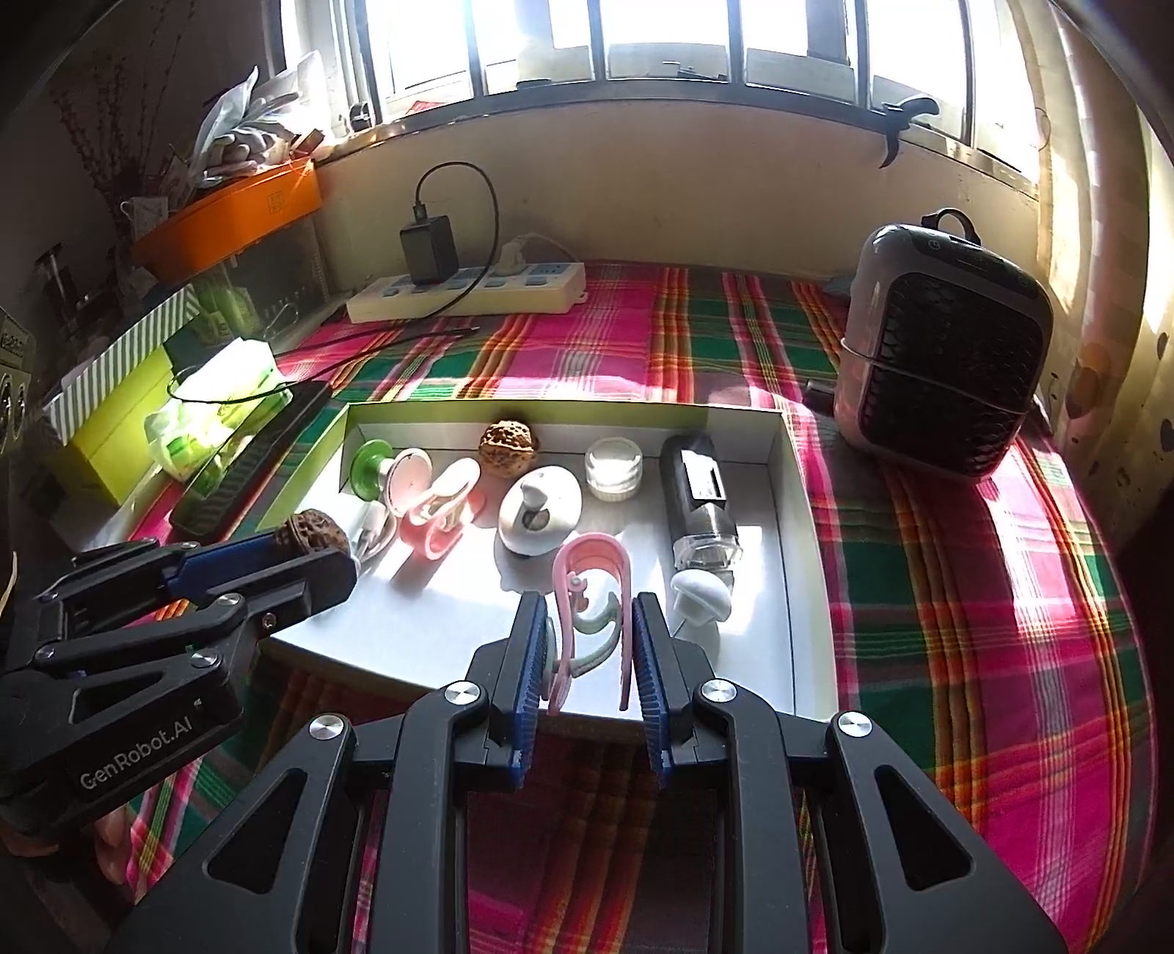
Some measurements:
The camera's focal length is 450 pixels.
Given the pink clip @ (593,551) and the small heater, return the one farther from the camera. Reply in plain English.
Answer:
It's the small heater.
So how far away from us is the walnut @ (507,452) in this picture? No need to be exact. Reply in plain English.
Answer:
I'd say 212 millimetres.
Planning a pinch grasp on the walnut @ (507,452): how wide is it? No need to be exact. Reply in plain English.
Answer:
Roughly 29 millimetres.
